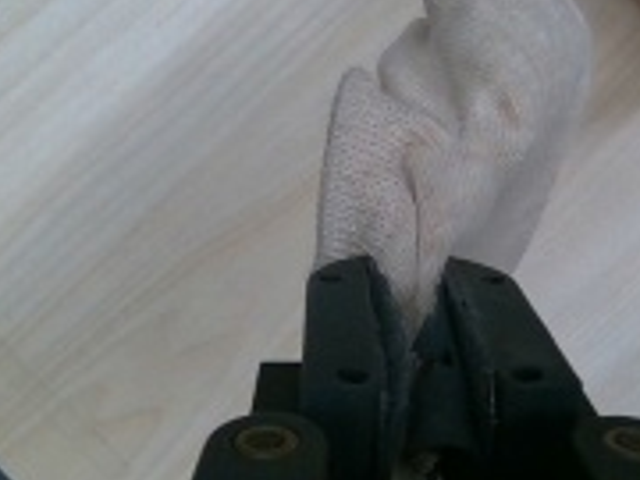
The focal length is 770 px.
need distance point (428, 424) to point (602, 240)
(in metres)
I get 0.20 m.
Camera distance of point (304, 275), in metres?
I'd estimate 0.28 m.
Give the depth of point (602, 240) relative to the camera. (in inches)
I'd say 11 in.
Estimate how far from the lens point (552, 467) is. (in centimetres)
8 cm, roughly.
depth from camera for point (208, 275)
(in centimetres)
Around 28 cm.
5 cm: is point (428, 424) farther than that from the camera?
Yes.
